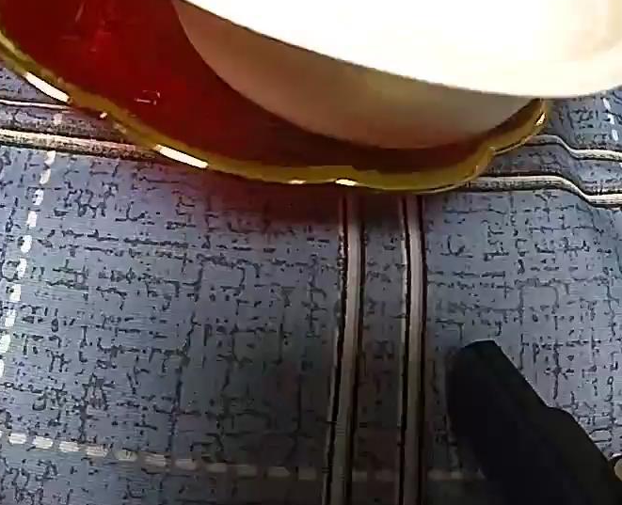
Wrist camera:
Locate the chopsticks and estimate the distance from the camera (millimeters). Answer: No chopsticks in view, so I can't say.
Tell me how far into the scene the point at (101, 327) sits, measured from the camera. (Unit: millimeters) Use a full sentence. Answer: The range from the camera to the point at (101, 327) is 111 mm.
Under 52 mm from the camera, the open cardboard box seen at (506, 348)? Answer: I don't see the open cardboard box anywhere in the frame.
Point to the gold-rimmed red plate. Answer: (63, 15)
